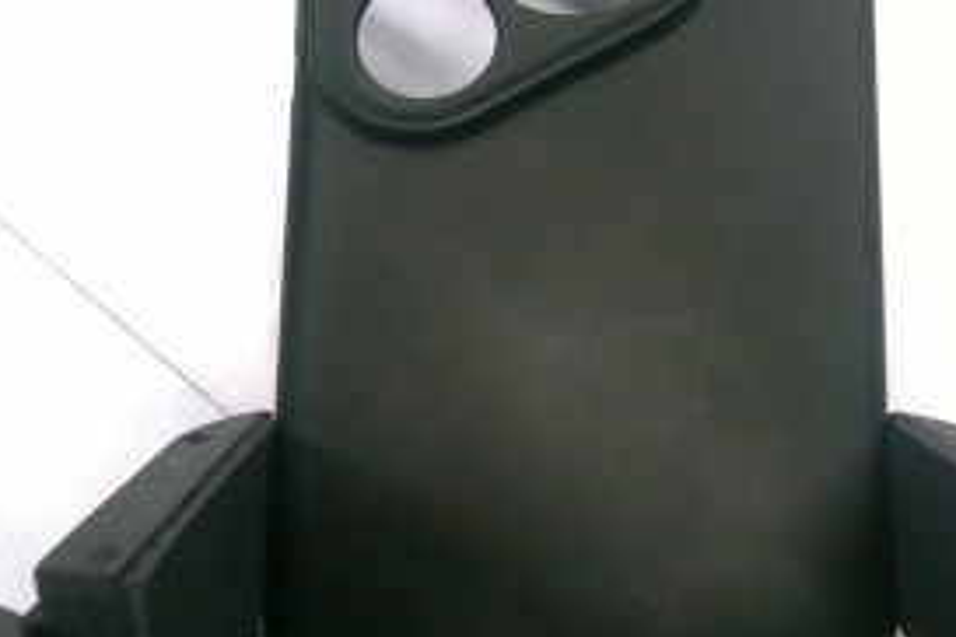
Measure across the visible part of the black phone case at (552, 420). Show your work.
Real size: about 6.7 cm
Endpoints: (278, 420), (880, 420)
Apparent size = 880 - 278 = 602 px
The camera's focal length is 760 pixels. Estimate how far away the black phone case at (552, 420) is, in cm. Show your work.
Distance = focal length * real size / apparent size = 760 * 6.7 / 602 = 8.5 cm
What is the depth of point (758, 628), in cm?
8.3
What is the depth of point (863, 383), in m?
0.084
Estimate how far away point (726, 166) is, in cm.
8.5
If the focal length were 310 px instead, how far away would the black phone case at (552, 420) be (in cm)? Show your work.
Distance = focal length * real size / apparent size = 310 * 6.7 / 602 = 3.5 cm
